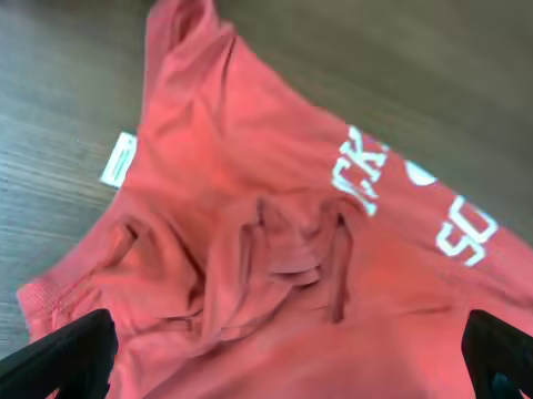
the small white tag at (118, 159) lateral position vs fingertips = 0.106 m left.
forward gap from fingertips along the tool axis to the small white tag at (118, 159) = 0.138 m.
